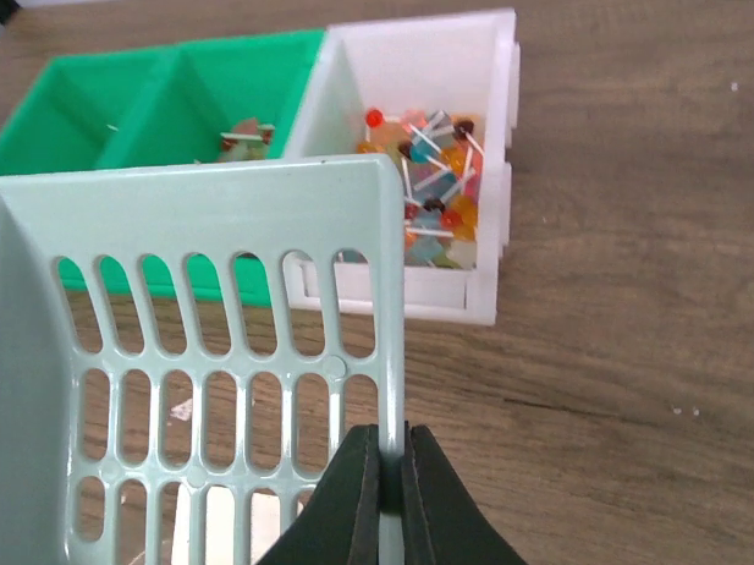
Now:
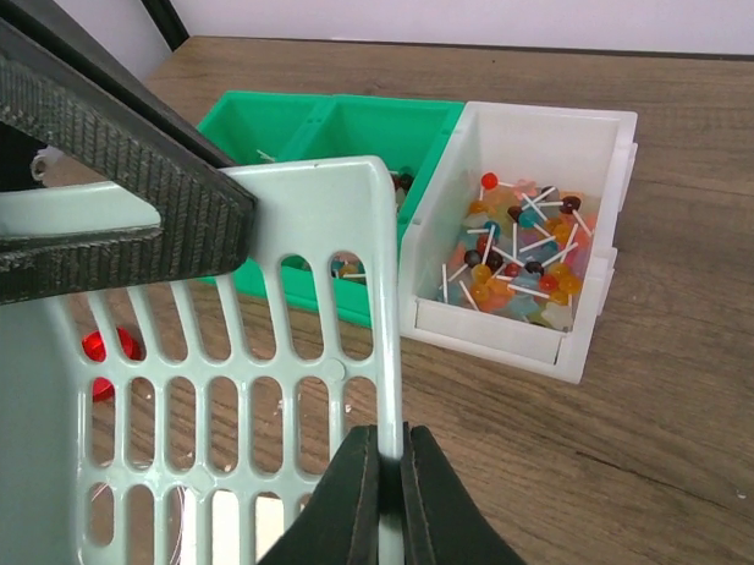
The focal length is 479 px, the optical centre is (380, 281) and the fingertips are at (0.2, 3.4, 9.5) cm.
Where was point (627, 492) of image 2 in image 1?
[562, 432]
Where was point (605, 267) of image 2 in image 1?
[499, 186]
